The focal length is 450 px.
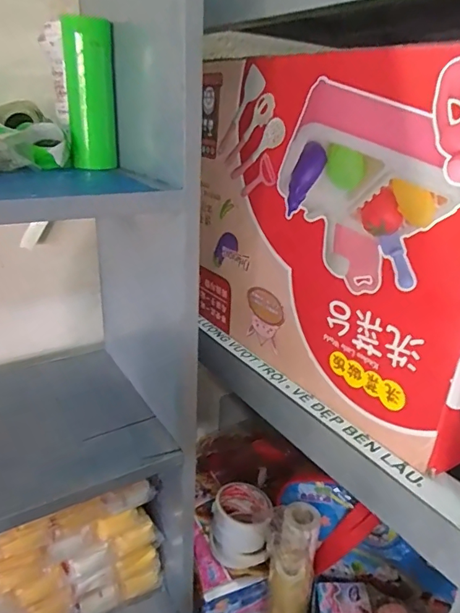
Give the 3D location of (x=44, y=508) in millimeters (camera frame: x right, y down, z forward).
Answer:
(-187, 203, 456)

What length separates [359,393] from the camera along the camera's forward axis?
441 millimetres

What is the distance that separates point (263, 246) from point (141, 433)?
27.4 centimetres

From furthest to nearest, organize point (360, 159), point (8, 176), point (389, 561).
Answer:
point (389, 561), point (8, 176), point (360, 159)

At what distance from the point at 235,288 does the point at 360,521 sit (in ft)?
1.204

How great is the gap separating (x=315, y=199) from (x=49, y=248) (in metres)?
0.422

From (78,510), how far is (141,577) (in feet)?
0.668

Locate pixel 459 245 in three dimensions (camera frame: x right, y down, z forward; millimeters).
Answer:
(167, -45, 331)

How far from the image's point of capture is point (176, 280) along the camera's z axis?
73.8 cm

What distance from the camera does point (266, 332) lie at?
1.802 ft

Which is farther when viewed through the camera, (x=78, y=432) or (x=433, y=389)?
(x=78, y=432)

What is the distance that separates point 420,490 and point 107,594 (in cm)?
49.6

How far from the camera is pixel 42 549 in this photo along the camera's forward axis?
0.543 m

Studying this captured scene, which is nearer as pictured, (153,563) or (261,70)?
(261,70)

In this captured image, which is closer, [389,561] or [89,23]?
[89,23]

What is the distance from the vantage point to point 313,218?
448 millimetres

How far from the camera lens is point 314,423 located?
503 millimetres

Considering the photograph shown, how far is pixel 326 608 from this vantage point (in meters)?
0.639

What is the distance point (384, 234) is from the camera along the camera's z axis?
1.250ft

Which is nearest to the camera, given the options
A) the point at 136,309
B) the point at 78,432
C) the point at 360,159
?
the point at 360,159

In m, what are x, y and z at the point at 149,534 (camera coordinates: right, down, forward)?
(-0.115, 0.327, 0.650)

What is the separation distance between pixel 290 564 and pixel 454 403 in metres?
0.368

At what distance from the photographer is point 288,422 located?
53.9 centimetres
